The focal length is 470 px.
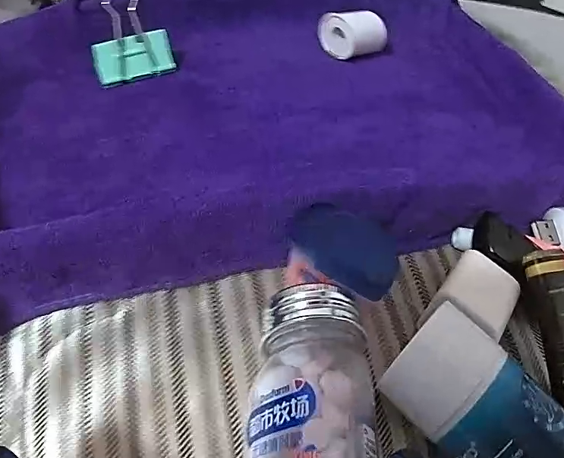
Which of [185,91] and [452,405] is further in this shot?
[185,91]

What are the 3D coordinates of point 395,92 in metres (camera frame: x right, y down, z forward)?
(0.068, -0.082, 0.262)

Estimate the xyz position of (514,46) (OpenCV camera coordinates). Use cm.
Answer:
(18.4, -14.9, 31.5)

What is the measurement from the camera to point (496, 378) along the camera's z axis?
11.7 centimetres

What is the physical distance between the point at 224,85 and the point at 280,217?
0.126m

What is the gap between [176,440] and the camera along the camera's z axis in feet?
0.424

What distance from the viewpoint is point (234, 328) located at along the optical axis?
158 millimetres

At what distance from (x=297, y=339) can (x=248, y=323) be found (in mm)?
38

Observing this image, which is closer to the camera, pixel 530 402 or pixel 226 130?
pixel 530 402

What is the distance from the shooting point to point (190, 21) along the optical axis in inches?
11.22

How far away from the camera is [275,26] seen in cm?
29.9

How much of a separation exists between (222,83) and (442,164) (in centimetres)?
12.4

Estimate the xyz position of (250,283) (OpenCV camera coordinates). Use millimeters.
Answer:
(-11, 20, 171)

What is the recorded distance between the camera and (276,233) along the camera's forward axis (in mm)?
158

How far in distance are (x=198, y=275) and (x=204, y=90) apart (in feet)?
0.412

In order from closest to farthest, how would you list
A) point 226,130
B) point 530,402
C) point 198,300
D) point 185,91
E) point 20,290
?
1. point 530,402
2. point 20,290
3. point 198,300
4. point 226,130
5. point 185,91

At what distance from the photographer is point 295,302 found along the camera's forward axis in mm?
135

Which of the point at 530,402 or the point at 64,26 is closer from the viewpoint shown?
the point at 530,402

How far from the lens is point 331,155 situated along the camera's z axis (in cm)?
21.7

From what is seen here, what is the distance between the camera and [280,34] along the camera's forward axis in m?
0.296

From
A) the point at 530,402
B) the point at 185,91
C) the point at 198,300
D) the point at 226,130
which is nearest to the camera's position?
the point at 530,402

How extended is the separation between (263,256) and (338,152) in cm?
7.9

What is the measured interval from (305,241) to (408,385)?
2.10 inches
